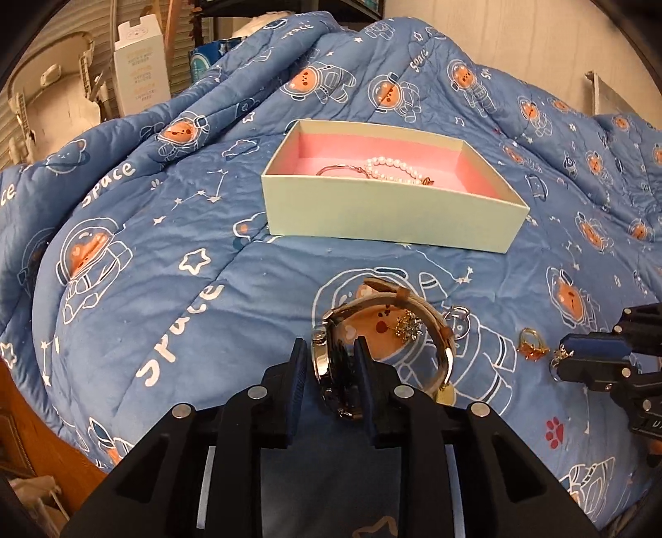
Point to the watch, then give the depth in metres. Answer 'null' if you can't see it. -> x=384, y=343, 0.127 m
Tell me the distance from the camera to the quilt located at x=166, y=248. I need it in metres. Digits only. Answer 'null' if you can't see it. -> 0.157
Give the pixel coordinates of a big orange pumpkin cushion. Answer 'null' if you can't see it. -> null
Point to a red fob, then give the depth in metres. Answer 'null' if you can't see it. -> null
